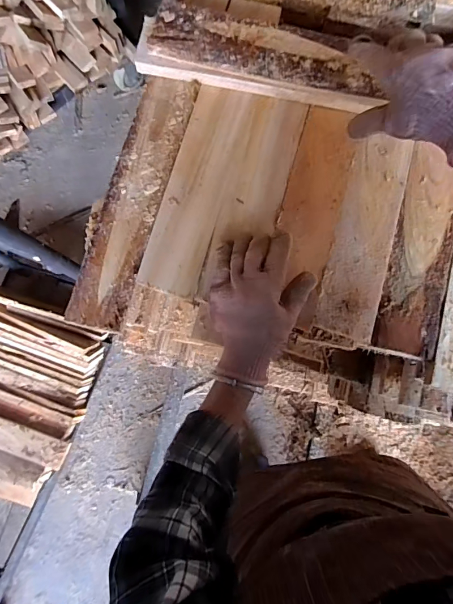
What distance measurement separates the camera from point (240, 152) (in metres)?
0.485

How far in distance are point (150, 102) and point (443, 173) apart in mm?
391

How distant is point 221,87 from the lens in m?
0.499

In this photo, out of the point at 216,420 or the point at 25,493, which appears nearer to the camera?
the point at 216,420

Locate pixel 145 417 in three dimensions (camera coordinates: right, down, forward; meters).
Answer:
(-0.263, 0.376, 1.220)

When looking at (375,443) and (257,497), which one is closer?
(257,497)

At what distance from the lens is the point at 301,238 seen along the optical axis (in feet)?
1.507

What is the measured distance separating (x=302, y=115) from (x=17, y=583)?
1476mm

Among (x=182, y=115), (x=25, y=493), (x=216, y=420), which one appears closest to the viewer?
(x=216, y=420)

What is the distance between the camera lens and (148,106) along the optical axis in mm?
499

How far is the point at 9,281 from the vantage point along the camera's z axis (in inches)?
45.94

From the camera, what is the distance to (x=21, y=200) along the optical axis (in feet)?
4.464

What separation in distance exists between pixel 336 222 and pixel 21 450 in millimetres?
963

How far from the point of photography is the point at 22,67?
106.5 cm

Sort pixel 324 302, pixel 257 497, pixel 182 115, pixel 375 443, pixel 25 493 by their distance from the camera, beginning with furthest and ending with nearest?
pixel 375 443
pixel 25 493
pixel 257 497
pixel 182 115
pixel 324 302

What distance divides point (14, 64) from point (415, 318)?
1224mm

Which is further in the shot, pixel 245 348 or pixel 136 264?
pixel 136 264

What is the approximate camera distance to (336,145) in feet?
1.583

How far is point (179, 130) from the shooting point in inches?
19.37

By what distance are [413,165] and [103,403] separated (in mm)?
1116

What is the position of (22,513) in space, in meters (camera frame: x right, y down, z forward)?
(-0.582, 0.605, 1.068)

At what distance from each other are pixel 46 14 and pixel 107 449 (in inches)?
50.06

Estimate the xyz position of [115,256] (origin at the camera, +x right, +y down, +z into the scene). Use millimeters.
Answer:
(-136, -56, 460)
